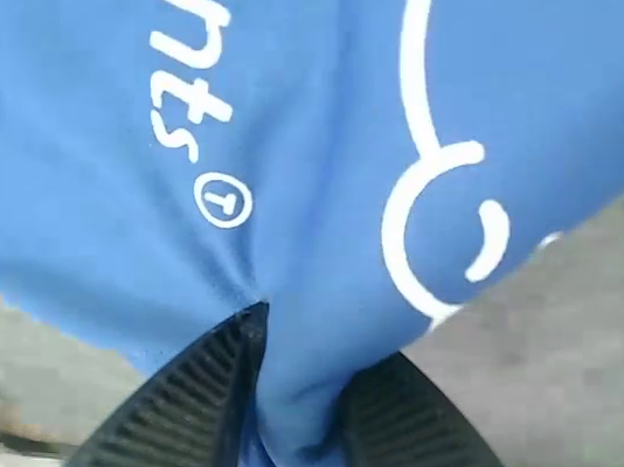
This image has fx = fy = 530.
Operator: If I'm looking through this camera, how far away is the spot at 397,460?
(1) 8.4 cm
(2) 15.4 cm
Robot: 1
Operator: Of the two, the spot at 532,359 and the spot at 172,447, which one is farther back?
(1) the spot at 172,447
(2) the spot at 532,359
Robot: 2
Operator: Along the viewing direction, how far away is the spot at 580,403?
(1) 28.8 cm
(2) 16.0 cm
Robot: 2
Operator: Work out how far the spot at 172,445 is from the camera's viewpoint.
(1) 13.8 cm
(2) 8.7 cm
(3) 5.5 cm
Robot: 2
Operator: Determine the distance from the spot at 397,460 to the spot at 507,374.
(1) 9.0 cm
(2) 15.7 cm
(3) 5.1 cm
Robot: 1
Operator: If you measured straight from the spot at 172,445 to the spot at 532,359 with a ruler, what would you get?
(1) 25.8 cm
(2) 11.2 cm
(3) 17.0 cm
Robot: 2
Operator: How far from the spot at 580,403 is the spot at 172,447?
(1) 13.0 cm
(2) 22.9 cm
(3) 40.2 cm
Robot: 1
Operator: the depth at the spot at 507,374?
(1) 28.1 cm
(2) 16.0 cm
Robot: 2
